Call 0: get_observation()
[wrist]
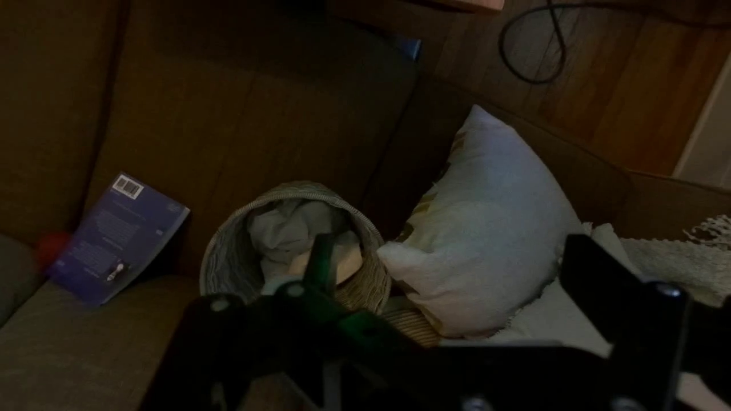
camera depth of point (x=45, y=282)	32 inches.
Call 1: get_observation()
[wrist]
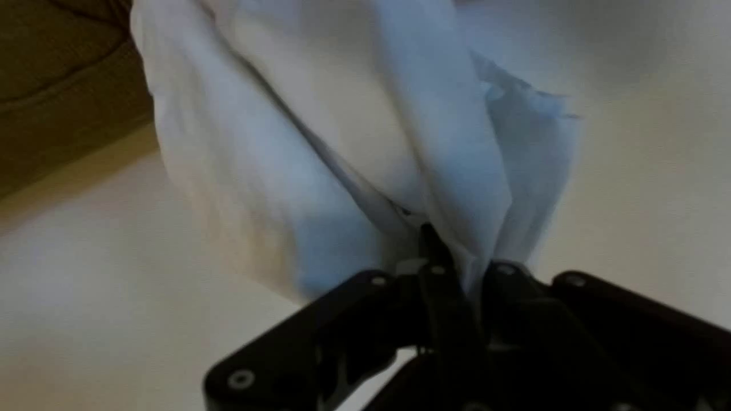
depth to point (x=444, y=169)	6 inches.
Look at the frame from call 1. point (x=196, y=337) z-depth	18 inches.
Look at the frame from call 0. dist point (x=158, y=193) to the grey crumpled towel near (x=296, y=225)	12 inches.
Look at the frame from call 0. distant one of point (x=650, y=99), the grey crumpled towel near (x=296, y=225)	Point (x=650, y=99).
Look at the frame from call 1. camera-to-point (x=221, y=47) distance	7 inches.
